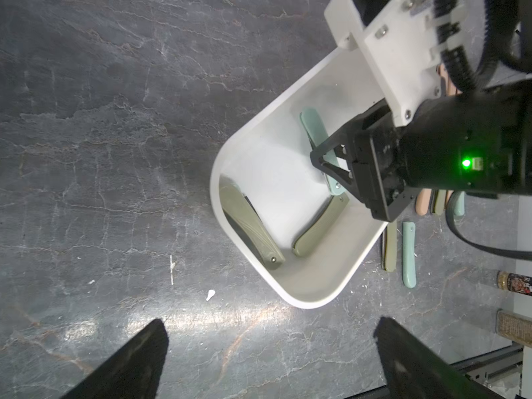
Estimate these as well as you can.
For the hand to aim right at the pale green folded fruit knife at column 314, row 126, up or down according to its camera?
Up.

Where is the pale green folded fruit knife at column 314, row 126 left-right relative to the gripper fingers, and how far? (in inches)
Right: 1.9 inches.

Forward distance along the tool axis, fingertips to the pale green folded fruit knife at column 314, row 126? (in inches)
7.4 inches.

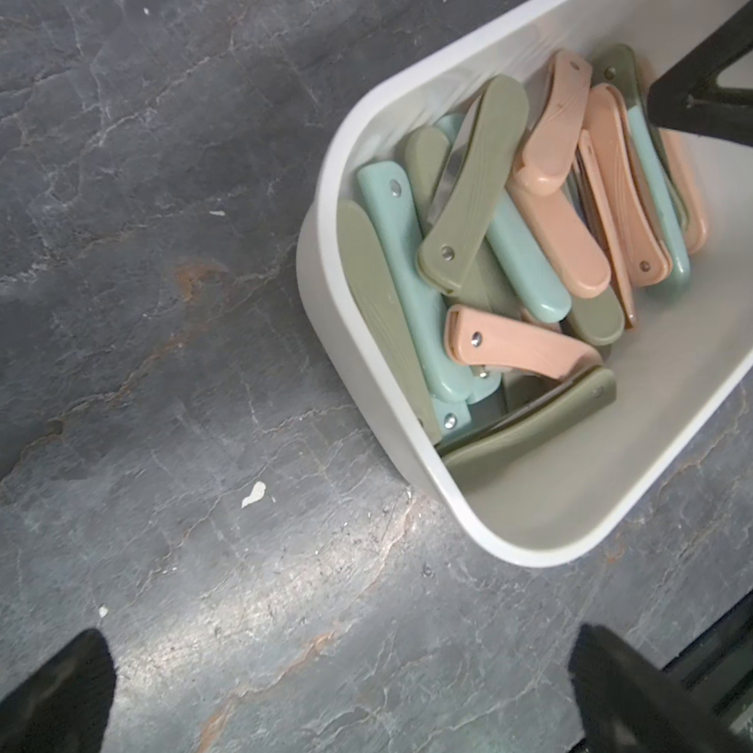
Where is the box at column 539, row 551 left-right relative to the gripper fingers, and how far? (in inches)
Right: 2.7 inches.

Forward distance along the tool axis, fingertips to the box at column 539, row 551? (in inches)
2.4 inches.

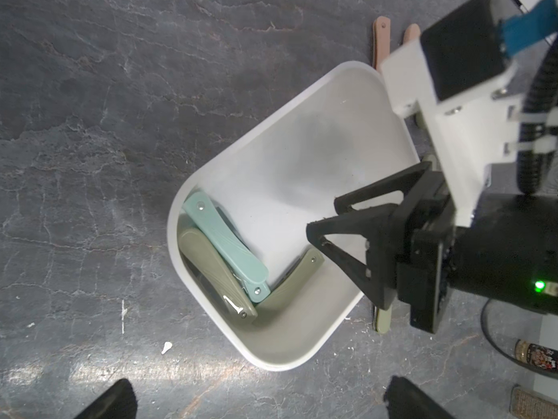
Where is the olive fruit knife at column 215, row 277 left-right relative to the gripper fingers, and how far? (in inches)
Left: 1.5 inches.

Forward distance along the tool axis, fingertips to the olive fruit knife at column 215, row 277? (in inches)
4.9 inches.

